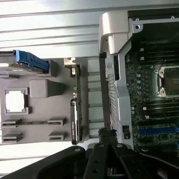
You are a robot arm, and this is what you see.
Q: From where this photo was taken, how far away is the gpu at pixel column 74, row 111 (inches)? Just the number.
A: 11.5
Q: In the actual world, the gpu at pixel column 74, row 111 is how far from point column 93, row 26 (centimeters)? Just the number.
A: 22.0
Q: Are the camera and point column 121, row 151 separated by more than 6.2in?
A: No.
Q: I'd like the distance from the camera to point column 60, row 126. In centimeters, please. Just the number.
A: 37.0
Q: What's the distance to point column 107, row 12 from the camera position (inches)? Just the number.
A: 7.9
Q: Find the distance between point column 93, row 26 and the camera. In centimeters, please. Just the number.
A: 36.8
